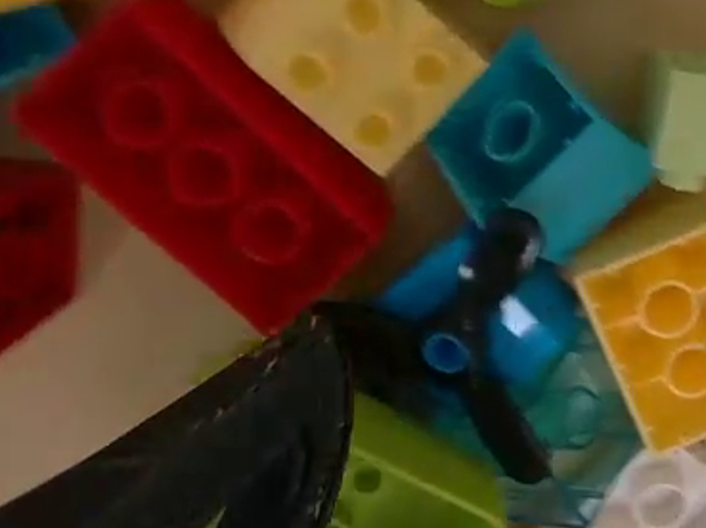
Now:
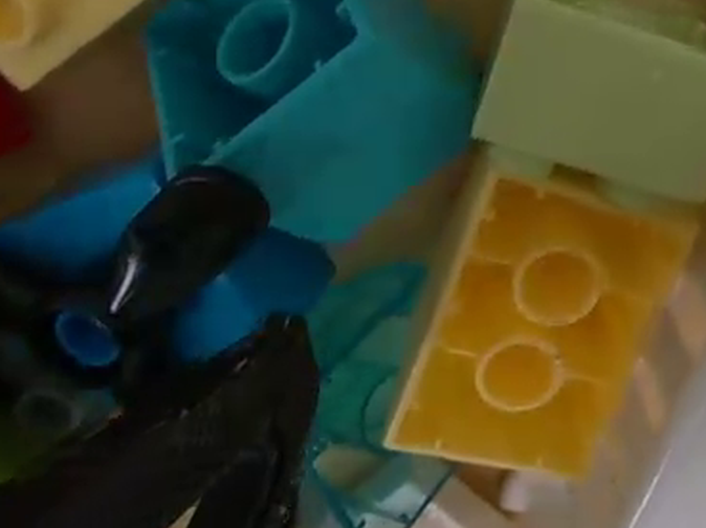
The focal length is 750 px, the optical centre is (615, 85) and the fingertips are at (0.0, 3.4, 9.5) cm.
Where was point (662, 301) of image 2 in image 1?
out of view
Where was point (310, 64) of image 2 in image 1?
[560, 141]
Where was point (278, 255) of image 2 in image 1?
[541, 282]
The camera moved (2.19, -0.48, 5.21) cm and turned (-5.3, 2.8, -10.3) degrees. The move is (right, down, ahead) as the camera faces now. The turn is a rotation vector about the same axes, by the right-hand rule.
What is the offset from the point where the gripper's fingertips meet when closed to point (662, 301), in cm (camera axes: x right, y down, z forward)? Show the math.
In image 1: out of view, so can't triangulate
Estimated depth: about 11.1 cm
Right of the camera = (x - centre x) * depth / focal length = (662 - 615) * 11.1 / 750 = 0.7 cm
Down from the camera = (y - centre y) * depth / focal length = (301 - 85) * 11.1 / 750 = 3.2 cm
Offset = (right, down, depth) - fingertips = (0.7, 3.2, 11.1) - (0.0, 3.4, 9.5) = (0.7, -0.2, 1.6) cm
Between the fingers? no
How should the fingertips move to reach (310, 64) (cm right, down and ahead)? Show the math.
In image 1: (560, 141)
Lens distortion: small
With the camera's turn undone = (560, 141) rotated by (5.3, -2.8, 10.3) degrees = (520, 58)
Shift in x = 520 - 310 = 210 px
Pixels from centre = 520 - 615 = -95 px
Depth = (focal length * move right - pixels from centre * move ahead) / shift = (750 * 2.19 - (-95) * 5.21) / 210 = (1642.5 - (-494.95)) / 210 = 2137.45 / 210 = 10.2 cm
Right of the camera = (x - centre x) * depth / focal length = (310 - 615) * 10.2 / 750 = -4.1 cm
Down from the camera = (y - centre y) * depth / focal length = (64 - 85) * 10.2 / 750 = -0.3 cm
Offset = (right, down, depth) - fingertips = (-4.1, -0.3, 10.2) - (0.0, 3.4, 9.5) = (-4.1, -3.7, 0.7) cm
Between the fingers? no
